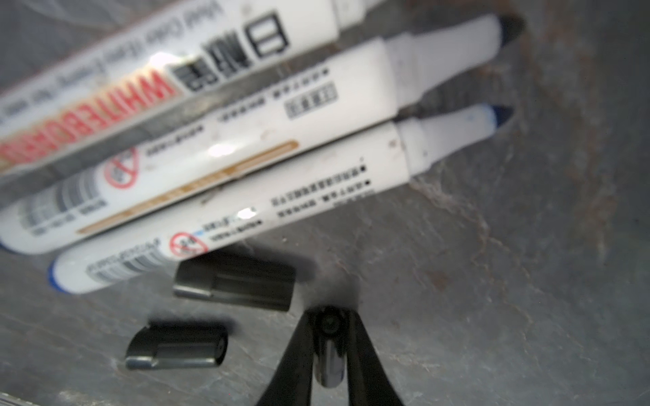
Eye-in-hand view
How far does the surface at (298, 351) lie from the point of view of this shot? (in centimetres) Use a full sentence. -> The surface at (298, 351) appears at a camera distance of 7.0 cm.
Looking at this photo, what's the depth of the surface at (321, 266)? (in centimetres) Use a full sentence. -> In camera coordinates, the surface at (321, 266) has a depth of 8.0 cm.
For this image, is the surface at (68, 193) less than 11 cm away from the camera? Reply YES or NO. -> YES
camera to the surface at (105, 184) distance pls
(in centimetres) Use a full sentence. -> The z-distance from the camera to the surface at (105, 184) is 4.8 cm.
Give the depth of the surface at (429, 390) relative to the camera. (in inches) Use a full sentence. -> The surface at (429, 390) has a depth from the camera of 5.1 in.
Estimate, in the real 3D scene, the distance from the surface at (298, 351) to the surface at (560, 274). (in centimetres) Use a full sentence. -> The actual distance between the surface at (298, 351) and the surface at (560, 274) is close to 9.6 cm.
